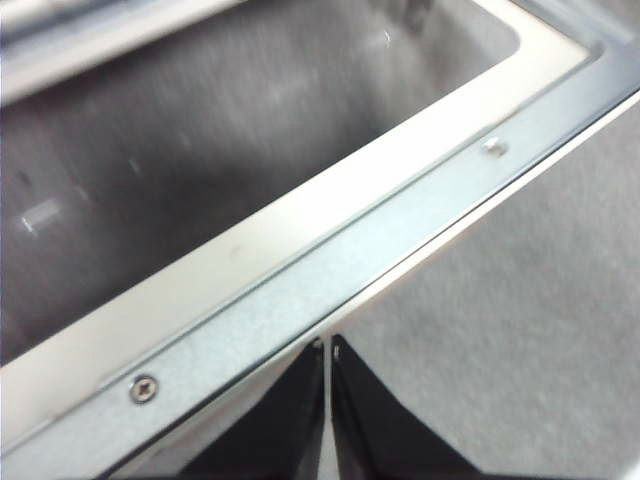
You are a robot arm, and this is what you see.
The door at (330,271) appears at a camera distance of 0.128 m.
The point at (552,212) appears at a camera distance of 0.241 m.
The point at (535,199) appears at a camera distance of 0.242 m.
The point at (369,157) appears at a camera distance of 0.148 m.
